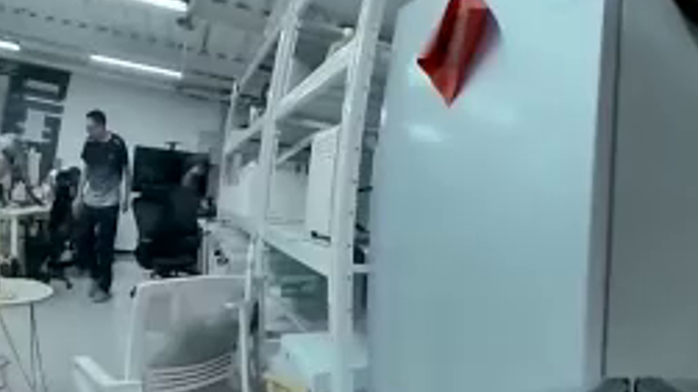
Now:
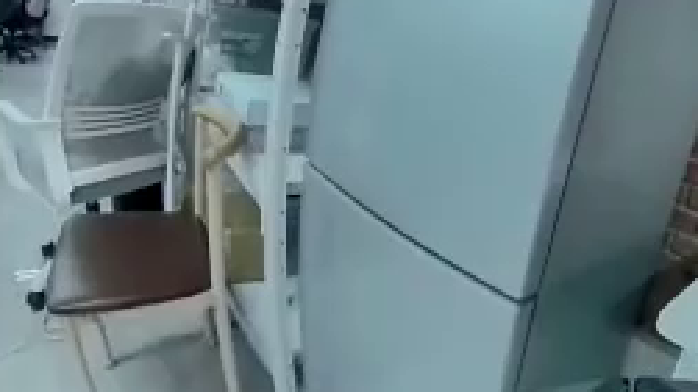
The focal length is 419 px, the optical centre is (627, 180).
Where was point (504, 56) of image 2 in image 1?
[521, 386]
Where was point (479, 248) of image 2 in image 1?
out of view
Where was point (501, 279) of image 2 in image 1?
out of view
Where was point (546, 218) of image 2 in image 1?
out of view
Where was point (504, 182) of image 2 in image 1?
out of view
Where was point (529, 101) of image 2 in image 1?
out of view
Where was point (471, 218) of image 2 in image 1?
out of view
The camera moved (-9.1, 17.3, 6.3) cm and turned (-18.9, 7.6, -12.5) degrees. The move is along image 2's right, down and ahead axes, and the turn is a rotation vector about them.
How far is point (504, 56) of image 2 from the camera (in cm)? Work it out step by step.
Match in image 1: (521, 386)
Lens distortion: too large to triangulate
Estimated depth ≈ 41.4 cm
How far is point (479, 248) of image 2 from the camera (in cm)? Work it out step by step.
Match in image 1: out of view, so can't triangulate
Estimated depth ≈ 44.6 cm
